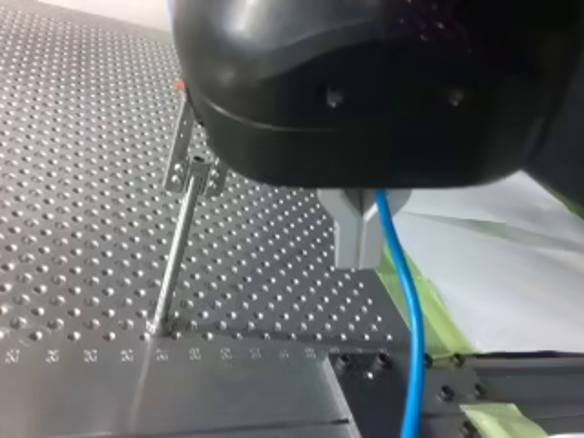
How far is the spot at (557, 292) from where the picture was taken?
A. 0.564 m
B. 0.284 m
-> A. 0.564 m
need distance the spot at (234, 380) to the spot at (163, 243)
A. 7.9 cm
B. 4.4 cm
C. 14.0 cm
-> C. 14.0 cm
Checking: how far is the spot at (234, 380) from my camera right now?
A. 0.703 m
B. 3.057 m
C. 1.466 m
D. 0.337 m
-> D. 0.337 m
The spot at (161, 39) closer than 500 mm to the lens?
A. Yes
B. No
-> B. No
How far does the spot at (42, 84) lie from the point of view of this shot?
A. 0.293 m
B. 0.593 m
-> B. 0.593 m
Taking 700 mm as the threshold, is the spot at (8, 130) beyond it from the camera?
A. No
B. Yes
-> A. No
